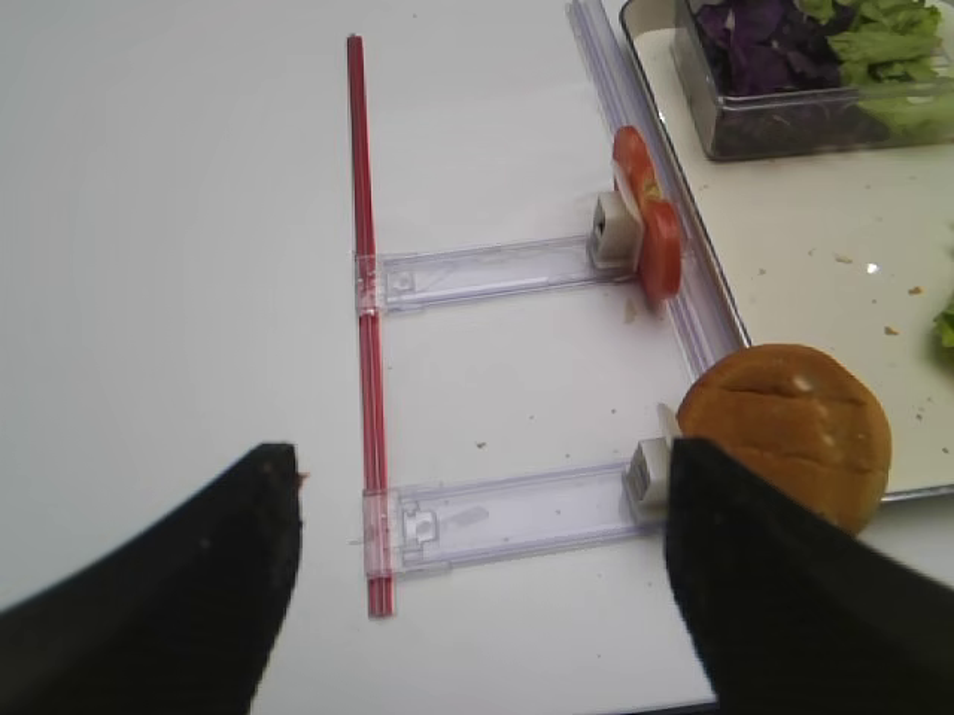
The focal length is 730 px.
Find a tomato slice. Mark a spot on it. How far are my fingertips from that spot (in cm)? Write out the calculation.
Where the fingertips would meet: at (485, 490), depth ≈ 12.1 cm
Tomato slice: at (661, 256), depth ≈ 34.8 cm
Ahead = object depth - fingertip depth = 34.8 - 12.1 = 22.7 cm
Right of the fingertips ≈ 8.6 cm
Down from the fingertips ≈ -5.9 cm
Distance = √(ahead² + right² + down²) = √(22.7² + 8.6² + (-5.9)²) = 25.0 cm
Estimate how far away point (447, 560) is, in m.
0.323
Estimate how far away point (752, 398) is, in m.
0.309
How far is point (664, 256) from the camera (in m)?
0.346
